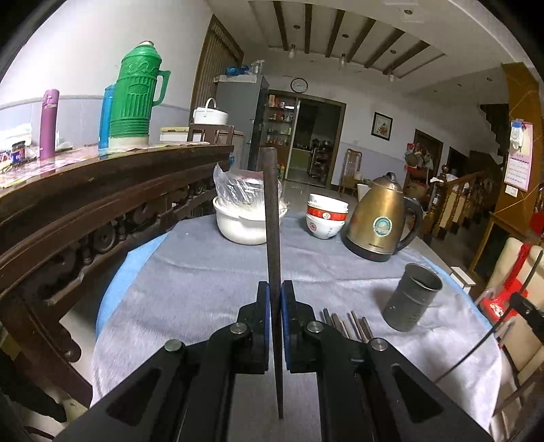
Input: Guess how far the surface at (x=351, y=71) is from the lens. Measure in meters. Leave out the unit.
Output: 3.215
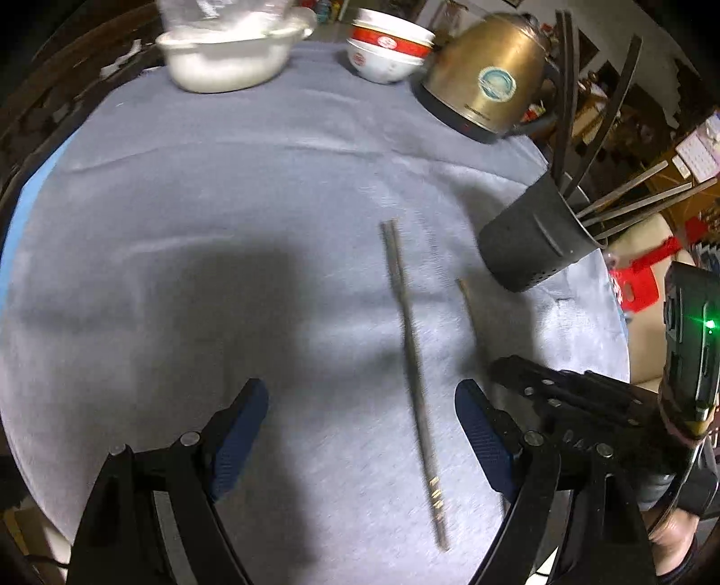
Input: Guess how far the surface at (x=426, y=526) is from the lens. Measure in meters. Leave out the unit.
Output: 0.138
